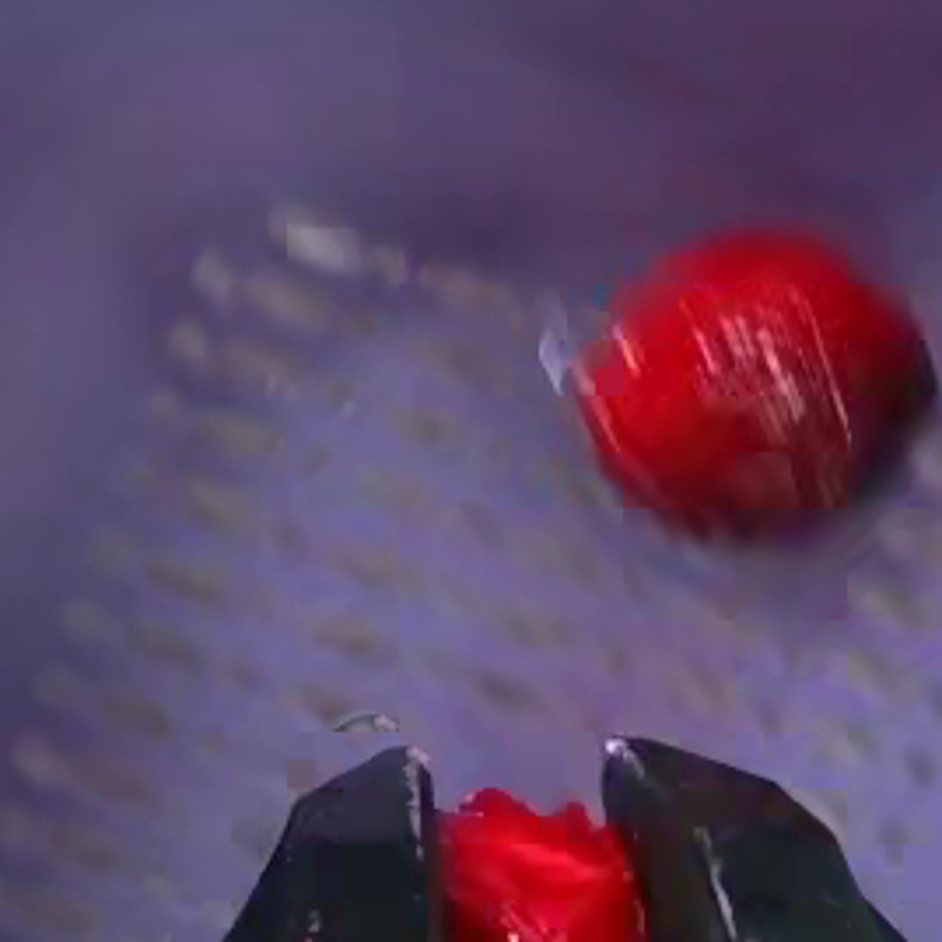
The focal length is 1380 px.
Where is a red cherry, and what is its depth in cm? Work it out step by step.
Position in the image: (754, 376)
Edges: (646, 505), (846, 266)
Apparent size = √((846 - 646)² + (505 - 266)²) = 312 px
True size ≈ 3.3 cm
Distance from the camera = focal length × true size / apparent size = 1380 × 3.3 / 312 = 14.6 cm
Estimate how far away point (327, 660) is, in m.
0.162
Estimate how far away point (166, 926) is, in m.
0.163
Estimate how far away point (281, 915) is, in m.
0.071
